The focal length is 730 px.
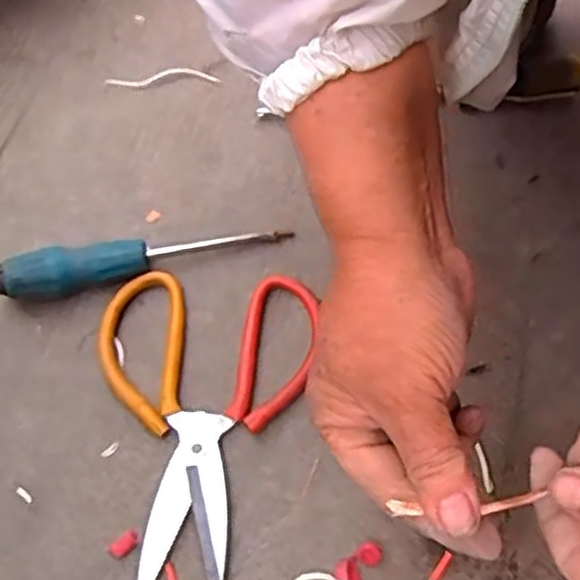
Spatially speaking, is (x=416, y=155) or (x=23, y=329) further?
(x=23, y=329)

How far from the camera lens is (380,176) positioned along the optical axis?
0.927ft

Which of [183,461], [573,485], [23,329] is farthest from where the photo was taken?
[23,329]

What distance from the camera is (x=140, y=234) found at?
515mm

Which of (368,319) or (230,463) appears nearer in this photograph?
(368,319)

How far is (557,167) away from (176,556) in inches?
14.32

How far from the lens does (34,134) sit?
0.562 m

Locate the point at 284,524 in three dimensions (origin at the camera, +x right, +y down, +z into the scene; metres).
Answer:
(-0.002, 0.134, 0.431)

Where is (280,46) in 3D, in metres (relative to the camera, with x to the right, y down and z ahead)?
(-0.004, -0.097, 0.284)

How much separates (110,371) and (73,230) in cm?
11.1

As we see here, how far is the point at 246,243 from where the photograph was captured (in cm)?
50.5

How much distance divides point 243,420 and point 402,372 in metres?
0.196

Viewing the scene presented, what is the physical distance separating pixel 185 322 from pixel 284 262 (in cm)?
7.7

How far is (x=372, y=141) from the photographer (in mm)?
280

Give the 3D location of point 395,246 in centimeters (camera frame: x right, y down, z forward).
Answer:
(4.1, -1.7, 28.2)

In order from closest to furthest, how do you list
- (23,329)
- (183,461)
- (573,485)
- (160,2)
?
(573,485) < (183,461) < (23,329) < (160,2)

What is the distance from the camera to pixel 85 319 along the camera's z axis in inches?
19.51

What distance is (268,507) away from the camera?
436 millimetres

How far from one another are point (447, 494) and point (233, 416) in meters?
0.198

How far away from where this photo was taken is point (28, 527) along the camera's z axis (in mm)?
441

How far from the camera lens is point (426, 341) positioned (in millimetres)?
275

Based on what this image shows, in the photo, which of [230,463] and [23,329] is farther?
[23,329]

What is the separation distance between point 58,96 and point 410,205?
0.389m
